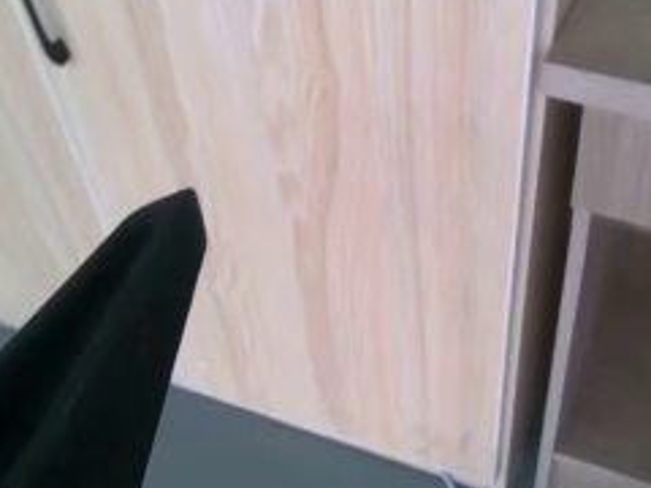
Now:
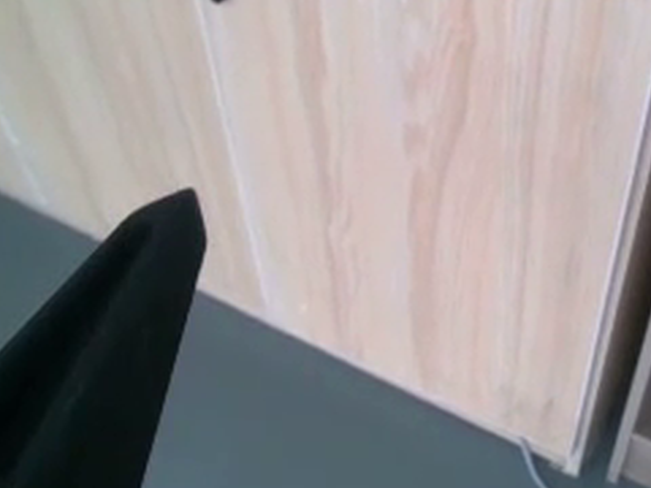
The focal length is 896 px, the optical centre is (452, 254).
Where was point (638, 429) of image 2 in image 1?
[559, 449]
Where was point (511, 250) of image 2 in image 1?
[405, 290]
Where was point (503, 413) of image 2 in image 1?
[419, 448]
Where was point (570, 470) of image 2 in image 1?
out of view
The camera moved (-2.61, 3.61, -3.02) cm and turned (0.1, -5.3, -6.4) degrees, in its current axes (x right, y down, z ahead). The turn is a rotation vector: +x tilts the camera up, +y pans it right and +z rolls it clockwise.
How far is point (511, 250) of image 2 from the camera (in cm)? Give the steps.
In image 1: (405, 290)
Lens distortion: small
With the camera's turn undone = (405, 290) rotated by (-0.1, 5.3, 6.4) degrees = (484, 291)
Disparity in y = 291 - 250 = 41 px
Pixels from centre = 291 - 254 = 37 px
Depth = (focal length × move down - pixels from centre × move ahead) / disparity = (896 × 3.61 - 37 × (-3.02)) / 41 = (3234.56 - (-111.74)) / 41 = 3346.3 / 41 = 81.6 cm
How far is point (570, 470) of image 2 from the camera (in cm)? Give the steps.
In image 1: out of view, so can't triangulate
Depth by eye ≈ 107.2 cm
